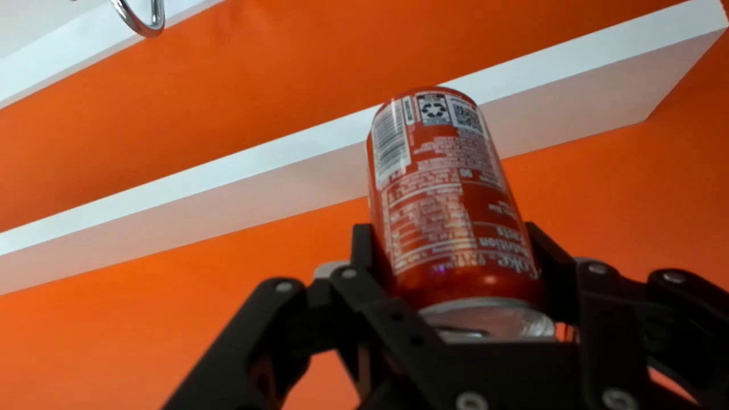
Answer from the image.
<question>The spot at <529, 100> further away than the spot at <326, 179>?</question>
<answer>no</answer>
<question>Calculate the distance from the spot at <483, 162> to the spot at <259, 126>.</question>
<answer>544 mm</answer>
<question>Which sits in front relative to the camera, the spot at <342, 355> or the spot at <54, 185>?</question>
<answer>the spot at <342, 355></answer>
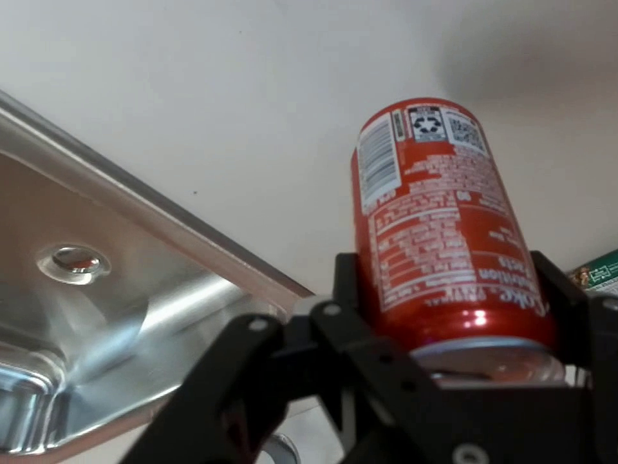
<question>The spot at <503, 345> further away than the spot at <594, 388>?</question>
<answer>yes</answer>
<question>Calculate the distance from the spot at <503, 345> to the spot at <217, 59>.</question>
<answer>182 mm</answer>
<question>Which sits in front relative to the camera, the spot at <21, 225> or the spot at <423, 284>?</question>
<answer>the spot at <423, 284></answer>
